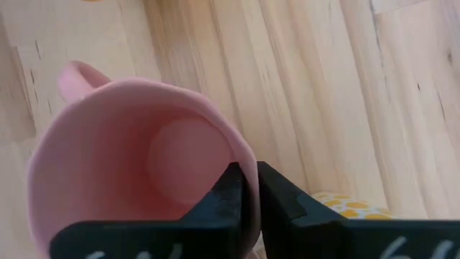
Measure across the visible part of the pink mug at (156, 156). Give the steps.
Physical size: about 8.6 cm
Edge pixels: (32, 158), (253, 155)
Size in pixels = sqrt((253 - 32)^2 + (158 - 155)^2) = 221 px
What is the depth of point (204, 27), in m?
0.180
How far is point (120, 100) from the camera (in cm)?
10.2
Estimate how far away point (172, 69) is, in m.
0.183
